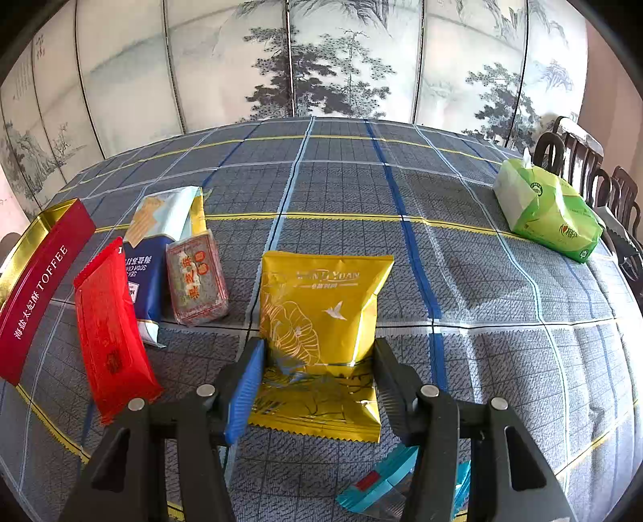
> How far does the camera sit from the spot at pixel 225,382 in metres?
0.08 meters
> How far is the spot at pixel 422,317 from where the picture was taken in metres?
0.14 meters
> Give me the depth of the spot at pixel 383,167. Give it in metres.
0.26 meters
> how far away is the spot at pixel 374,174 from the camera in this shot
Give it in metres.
0.25 meters
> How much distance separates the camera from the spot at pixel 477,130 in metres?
0.78 meters
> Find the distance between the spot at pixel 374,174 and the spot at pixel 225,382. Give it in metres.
0.25 meters
